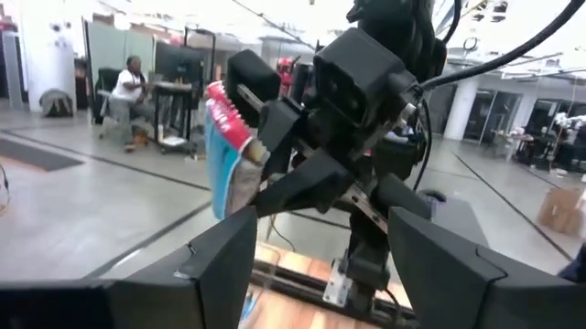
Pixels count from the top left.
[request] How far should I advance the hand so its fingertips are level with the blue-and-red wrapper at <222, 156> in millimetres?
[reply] 18
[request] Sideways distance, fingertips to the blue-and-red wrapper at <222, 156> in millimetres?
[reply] 39 to the left
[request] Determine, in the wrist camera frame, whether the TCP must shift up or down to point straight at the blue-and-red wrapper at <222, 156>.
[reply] up
